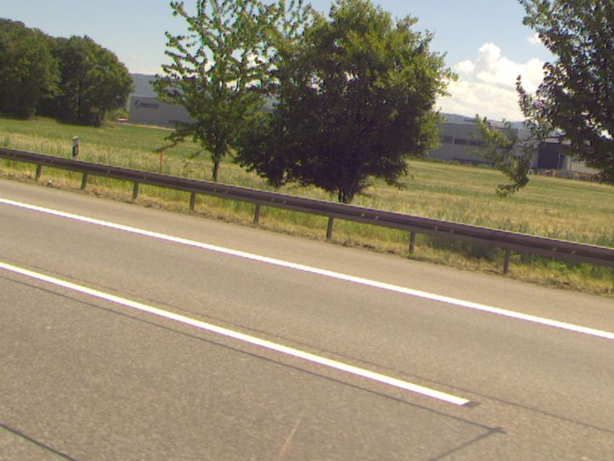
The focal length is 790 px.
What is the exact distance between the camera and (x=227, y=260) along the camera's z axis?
11259 mm

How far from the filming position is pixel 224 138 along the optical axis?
26.4 meters

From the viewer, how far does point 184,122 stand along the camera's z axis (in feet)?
84.0

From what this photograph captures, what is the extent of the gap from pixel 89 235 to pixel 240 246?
7.52 ft

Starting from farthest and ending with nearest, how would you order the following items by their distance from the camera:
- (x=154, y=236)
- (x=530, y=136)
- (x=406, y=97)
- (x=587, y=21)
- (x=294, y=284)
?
(x=406, y=97) → (x=530, y=136) → (x=587, y=21) → (x=154, y=236) → (x=294, y=284)

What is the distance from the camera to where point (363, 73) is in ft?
69.1

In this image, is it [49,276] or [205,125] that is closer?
[49,276]

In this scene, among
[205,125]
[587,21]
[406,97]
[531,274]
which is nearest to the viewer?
[531,274]

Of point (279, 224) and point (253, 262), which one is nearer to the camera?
point (253, 262)

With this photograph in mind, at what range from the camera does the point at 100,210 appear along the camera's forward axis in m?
16.3

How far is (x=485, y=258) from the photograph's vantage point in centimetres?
1588

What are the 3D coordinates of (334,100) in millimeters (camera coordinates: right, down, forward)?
(803, -3473, 21672)

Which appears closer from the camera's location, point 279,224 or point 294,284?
point 294,284

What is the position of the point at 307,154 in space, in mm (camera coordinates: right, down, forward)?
(40, -2203, 23772)

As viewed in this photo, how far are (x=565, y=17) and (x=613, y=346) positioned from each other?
12526 mm

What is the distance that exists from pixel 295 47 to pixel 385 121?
11.2ft

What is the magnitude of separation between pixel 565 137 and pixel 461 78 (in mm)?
4098

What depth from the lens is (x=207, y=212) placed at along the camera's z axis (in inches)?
754

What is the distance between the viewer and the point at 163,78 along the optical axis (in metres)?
25.7

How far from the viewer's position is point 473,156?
19.6m

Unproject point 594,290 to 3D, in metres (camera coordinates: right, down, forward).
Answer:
(4.65, 0.94, 12.36)

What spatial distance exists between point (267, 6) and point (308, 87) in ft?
8.93

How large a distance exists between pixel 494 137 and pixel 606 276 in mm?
6221
